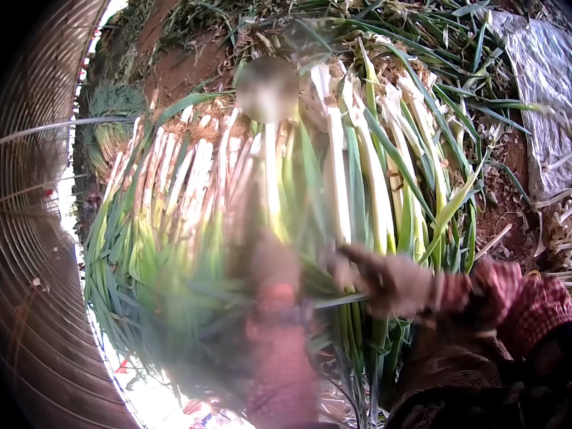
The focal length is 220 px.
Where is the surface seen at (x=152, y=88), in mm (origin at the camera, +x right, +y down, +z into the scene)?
(-1642, -1510, 1956)

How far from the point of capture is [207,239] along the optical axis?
1.698 ft

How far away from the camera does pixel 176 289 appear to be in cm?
49.6

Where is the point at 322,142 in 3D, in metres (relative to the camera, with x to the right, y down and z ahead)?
(0.078, -0.157, 0.457)

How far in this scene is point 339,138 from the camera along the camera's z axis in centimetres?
43.2

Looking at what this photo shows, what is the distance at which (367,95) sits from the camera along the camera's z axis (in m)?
0.44

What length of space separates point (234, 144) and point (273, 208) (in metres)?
0.23

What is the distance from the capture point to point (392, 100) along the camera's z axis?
40.2cm

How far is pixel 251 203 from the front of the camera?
50.6cm

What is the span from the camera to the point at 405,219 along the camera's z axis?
16.18 inches

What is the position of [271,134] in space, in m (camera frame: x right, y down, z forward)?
(-0.037, -0.183, 0.479)

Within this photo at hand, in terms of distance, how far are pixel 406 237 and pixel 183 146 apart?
0.63 m

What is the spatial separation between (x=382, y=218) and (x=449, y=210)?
14.0 cm

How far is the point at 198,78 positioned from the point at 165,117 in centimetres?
123.8

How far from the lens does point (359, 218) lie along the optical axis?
407 mm

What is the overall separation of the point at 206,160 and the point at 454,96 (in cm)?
95.0

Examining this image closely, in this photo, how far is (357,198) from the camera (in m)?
0.41
